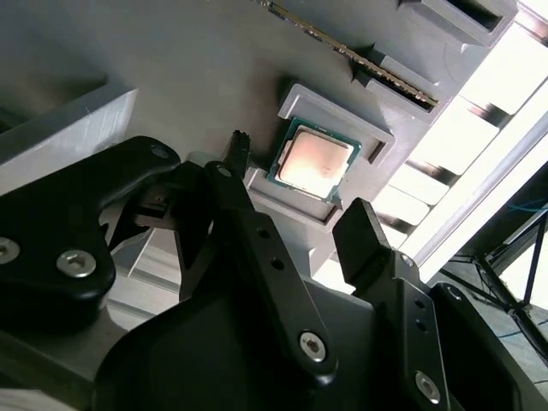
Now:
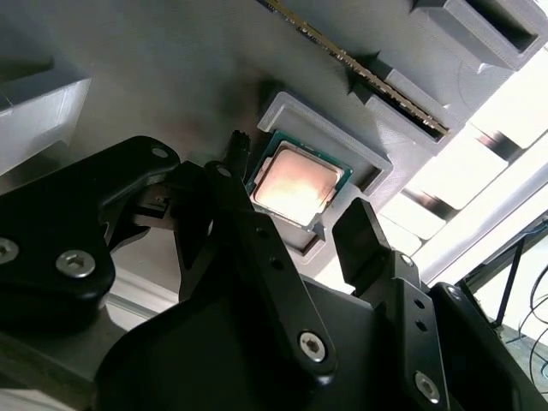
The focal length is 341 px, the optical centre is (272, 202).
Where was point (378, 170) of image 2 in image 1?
[383, 143]
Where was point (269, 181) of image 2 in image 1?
[291, 161]
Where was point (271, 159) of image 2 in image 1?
[291, 142]
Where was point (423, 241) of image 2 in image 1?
[430, 207]
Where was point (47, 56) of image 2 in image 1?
[102, 73]
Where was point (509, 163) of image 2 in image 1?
[499, 128]
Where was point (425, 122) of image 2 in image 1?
[417, 97]
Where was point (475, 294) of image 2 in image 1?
[501, 276]
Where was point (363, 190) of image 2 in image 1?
[371, 162]
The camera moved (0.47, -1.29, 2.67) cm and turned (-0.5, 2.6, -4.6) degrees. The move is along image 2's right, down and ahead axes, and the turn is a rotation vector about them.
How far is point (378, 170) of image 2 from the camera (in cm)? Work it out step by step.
In image 1: (383, 143)
Lens distortion: small
Corrected for the turn = (383, 143) rotated by (0.5, -2.6, 4.6) degrees = (371, 149)
Parallax in y = 149 - 170 = -21 px
Pixels from centre = 149 - 202 = -53 px
Depth = (focal length * move down - pixels from centre * move ahead) / parallax = (341 * (-1.29) - (-53) * 2.67) / (-21) = (-439.89 - (-141.51)) / (-21) = -298.38 / (-21) = 14.2 cm
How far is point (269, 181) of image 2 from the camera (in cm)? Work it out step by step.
In image 1: (291, 161)
Lens distortion: small
Corrected for the turn = (291, 161) rotated by (0.5, -2.6, 4.6) degrees = (279, 159)
Parallax in y = 159 - 181 = -22 px
Pixels from centre = 159 - 202 = -43 px
Depth = (focal length * move down - pixels from centre * move ahead) / parallax = (341 * (-1.29) - (-43) * 2.67) / (-22) = (-439.89 - (-114.81)) / (-22) = -325.08 / (-22) = 14.8 cm
